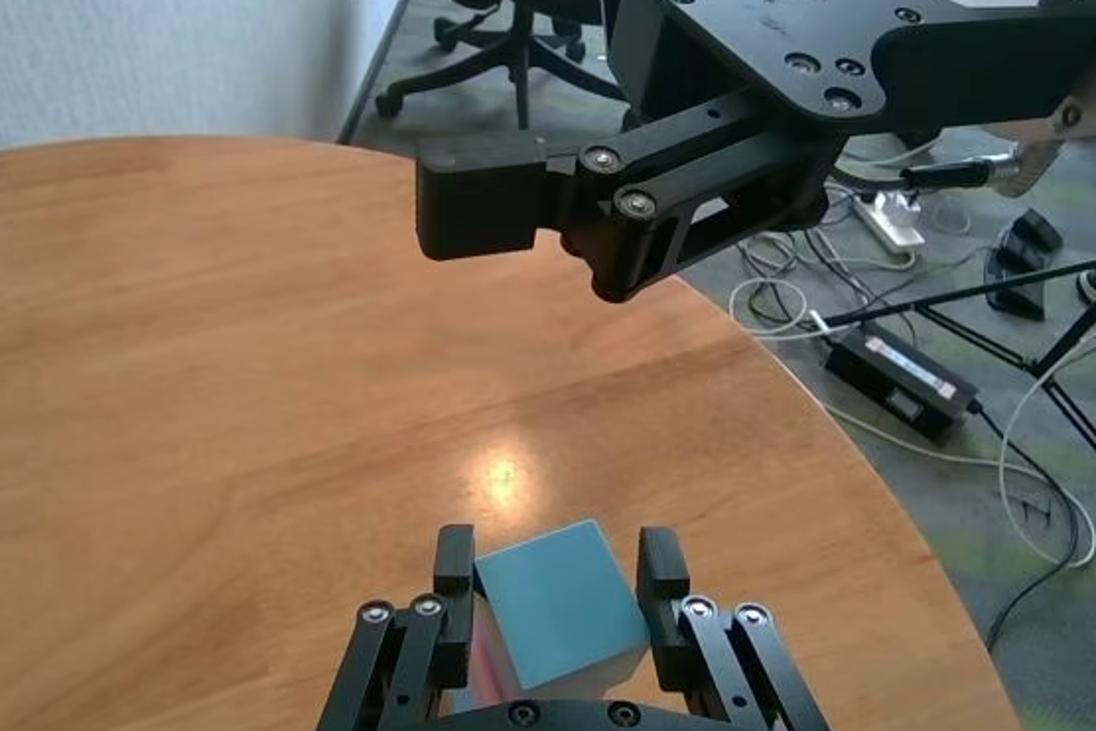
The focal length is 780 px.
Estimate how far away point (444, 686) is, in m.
0.14
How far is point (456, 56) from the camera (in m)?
1.97
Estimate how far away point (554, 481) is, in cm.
29.5
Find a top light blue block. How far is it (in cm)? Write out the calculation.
Pixel: (554, 588)
Edges: (537, 538), (587, 669)
Size in pixels = √((587 - 537)² + (669 - 538)²) = 140 px
True size ≈ 2.8 cm
Depth = focal length × true size / size in pixels = 780 × 2.8 / 140 = 15.6 cm
